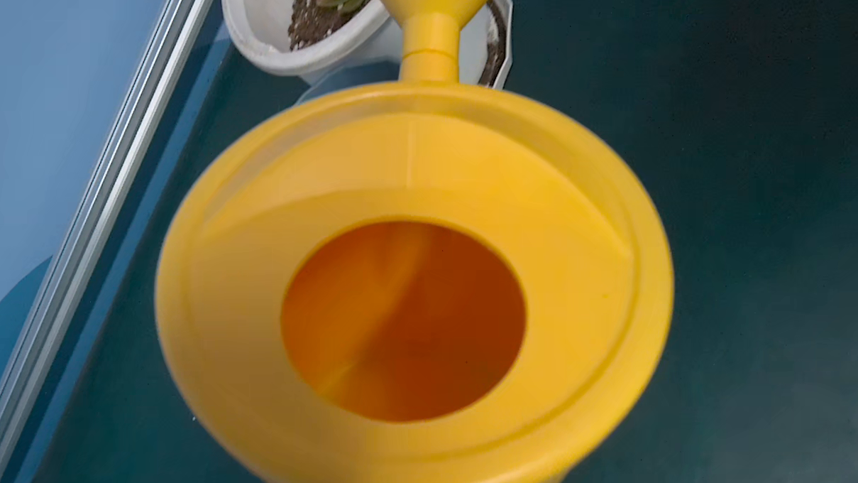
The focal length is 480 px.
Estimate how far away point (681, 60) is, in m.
0.314
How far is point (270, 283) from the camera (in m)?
0.082
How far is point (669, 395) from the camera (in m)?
0.294
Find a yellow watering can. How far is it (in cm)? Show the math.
Pixel: (496, 215)
Endpoints: (215, 161), (589, 452)
Span in pixels = √((589 - 215)² + (452 - 161)²) = 474 px
True span ≈ 8.0 cm
Depth = focal length · true span / span in pixels = 480 · 8.0 / 474 = 8.1 cm
